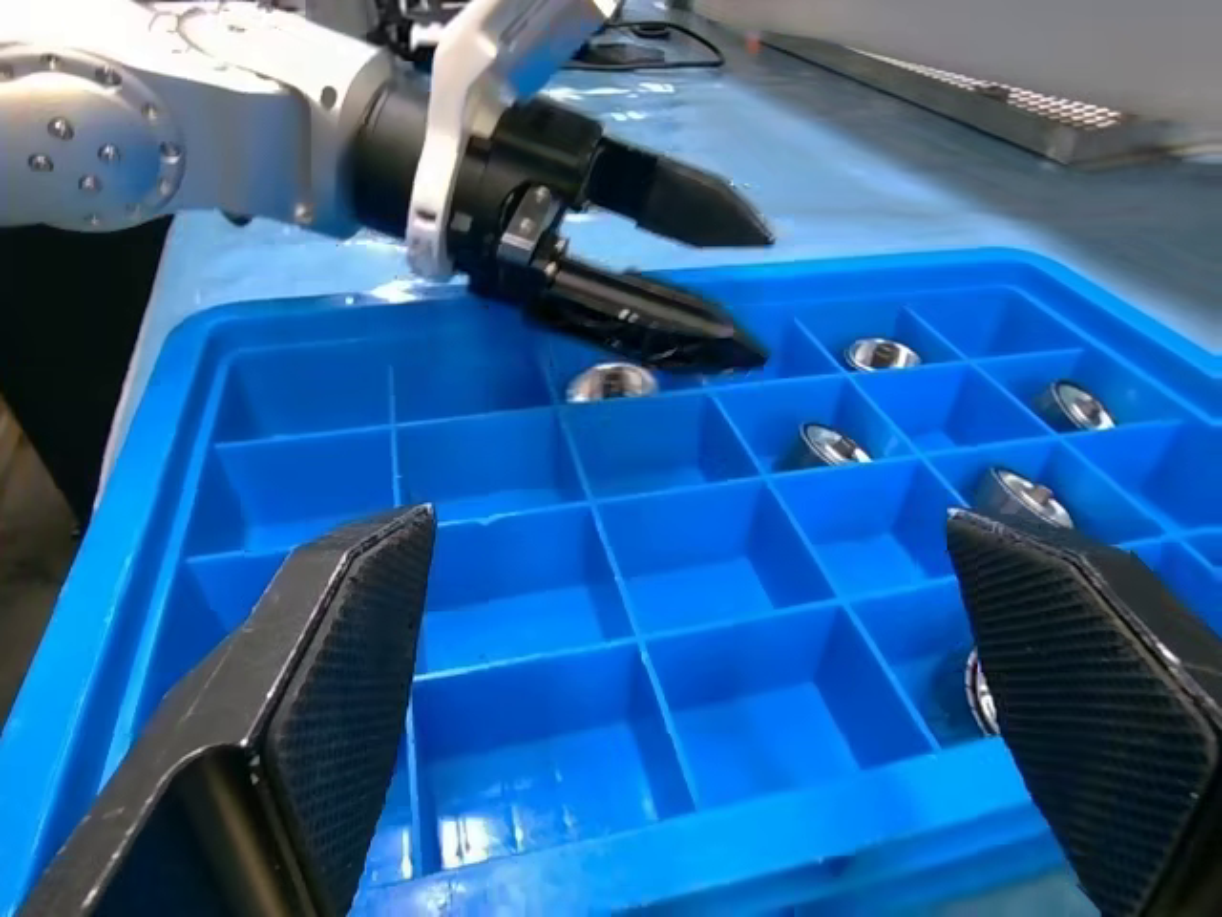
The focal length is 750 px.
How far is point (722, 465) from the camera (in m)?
0.246
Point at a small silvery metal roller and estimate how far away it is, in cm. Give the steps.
Pixel: (1003, 495)
Endpoints: (980, 486), (1065, 509)
Apparent size = sqrt((1065 - 980)^2 + (509 - 486)^2) = 88 px
True size: about 2.5 cm
Depth = focal length * true size / apparent size = 750 * 2.5 / 88 = 21.3 cm
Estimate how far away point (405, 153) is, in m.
0.222
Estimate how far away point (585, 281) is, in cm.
21.8
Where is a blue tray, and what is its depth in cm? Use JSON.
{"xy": [604, 726], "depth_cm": 18.4}
